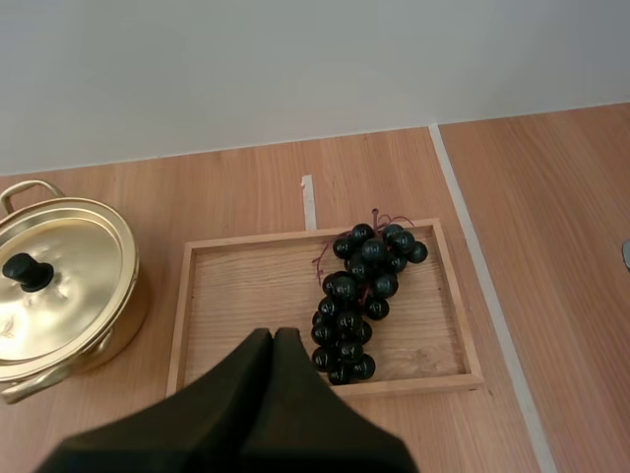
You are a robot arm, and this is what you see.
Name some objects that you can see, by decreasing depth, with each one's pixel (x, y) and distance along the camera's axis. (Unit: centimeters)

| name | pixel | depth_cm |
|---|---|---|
| wooden tray | [230, 288] | 38.1 |
| black grape bunch | [374, 256] | 31.9 |
| gold metal pot | [74, 292] | 31.9 |

